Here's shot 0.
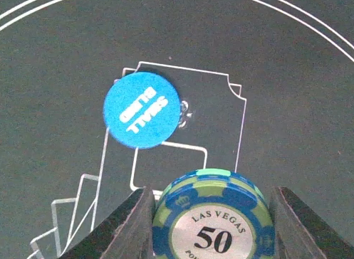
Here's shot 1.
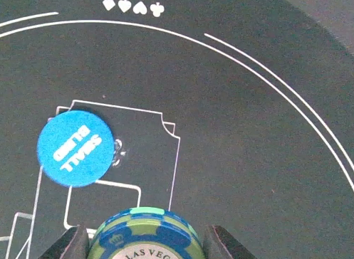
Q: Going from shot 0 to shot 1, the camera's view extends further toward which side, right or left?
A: Right.
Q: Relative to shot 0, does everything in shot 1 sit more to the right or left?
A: Left.
